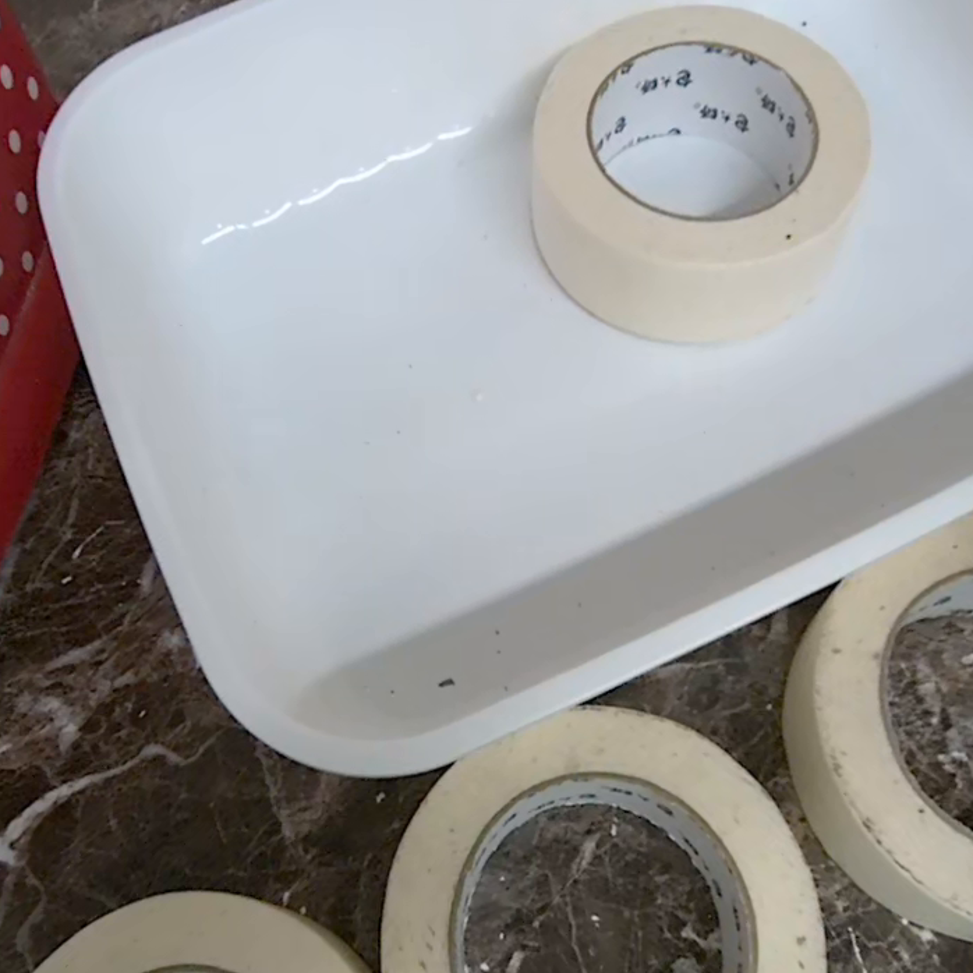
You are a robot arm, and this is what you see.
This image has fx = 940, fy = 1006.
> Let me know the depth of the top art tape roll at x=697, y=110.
Approximately 36.4 cm.
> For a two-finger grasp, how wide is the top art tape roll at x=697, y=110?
Around 11.2 cm, I'd say.
